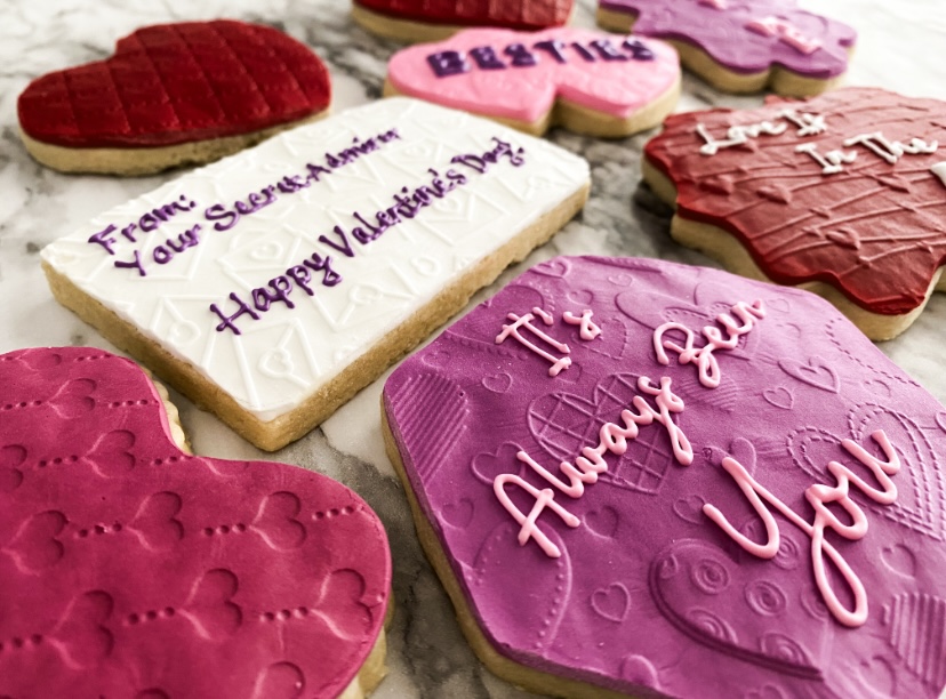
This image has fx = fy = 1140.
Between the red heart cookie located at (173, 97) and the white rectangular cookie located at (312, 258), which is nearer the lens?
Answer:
The white rectangular cookie.
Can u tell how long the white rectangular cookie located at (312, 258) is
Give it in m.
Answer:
Roughly 0.100 meters.
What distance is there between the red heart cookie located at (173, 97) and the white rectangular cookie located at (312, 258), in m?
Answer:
Roughly 0.065 meters.
